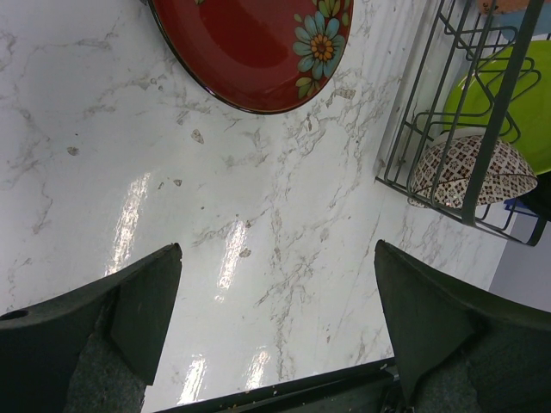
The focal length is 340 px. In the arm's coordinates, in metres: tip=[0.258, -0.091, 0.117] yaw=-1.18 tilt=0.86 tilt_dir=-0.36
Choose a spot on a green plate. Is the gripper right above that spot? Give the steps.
Green plate: at (530, 107)
Spot straight below the gripper: (179, 200)
Offset right in the image: about 0.348 m
Offset up in the image: about 0.060 m
Image right, in the arm's axes = (cos(yaw), sin(yaw)) = (cos(-1.18), sin(-1.18)) = (0.381, -0.925)
Image up, in the arm's axes = (-sin(yaw), cos(yaw)) = (0.925, 0.381)
Move = offset right * image right + offset up * image up = 0.348 * (0.381, -0.925) + 0.060 * (0.925, 0.381) = (0.188, -0.299) m
New position = tip + move = (0.258, -0.091) + (0.188, -0.299) = (0.446, -0.390) m
Length of the move = sqrt(0.188^2 + (-0.299)^2) = 0.353 m
Lined up (within 0.02 m)? 0.353 >= 0.02, so no
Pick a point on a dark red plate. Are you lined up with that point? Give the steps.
Dark red plate: at (264, 55)
Spot straight below the gripper: (179, 200)
Offset right in the image: about 0.067 m
Offset up in the image: about 0.096 m
Image right, in the arm's axes = (cos(yaw), sin(yaw)) = (cos(-1.18), sin(-1.18)) = (0.381, -0.925)
Image up, in the arm's axes = (-sin(yaw), cos(yaw)) = (0.925, 0.381)
Move = offset right * image right + offset up * image up = 0.067 * (0.381, -0.925) + 0.096 * (0.925, 0.381) = (0.114, -0.025) m
New position = tip + move = (0.258, -0.091) + (0.114, -0.025) = (0.372, -0.116) m
Length of the move = sqrt(0.114^2 + (-0.025)^2) = 0.117 m
Lined up (within 0.02 m)? 0.117 >= 0.02, so no
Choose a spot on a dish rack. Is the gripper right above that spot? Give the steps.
Dish rack: at (427, 125)
Spot straight below the gripper: (179, 200)
Offset right in the image: about 0.294 m
Offset up in the image: about 0.040 m
Image right, in the arm's axes = (cos(yaw), sin(yaw)) = (cos(-1.18), sin(-1.18)) = (0.381, -0.925)
Image up, in the arm's axes = (-sin(yaw), cos(yaw)) = (0.925, 0.381)
Move = offset right * image right + offset up * image up = 0.294 * (0.381, -0.925) + 0.040 * (0.925, 0.381) = (0.149, -0.257) m
New position = tip + move = (0.258, -0.091) + (0.149, -0.257) = (0.407, -0.348) m
Length of the move = sqrt(0.149^2 + (-0.257)^2) = 0.297 m
Lined up (within 0.02 m)? 0.297 >= 0.02, so no
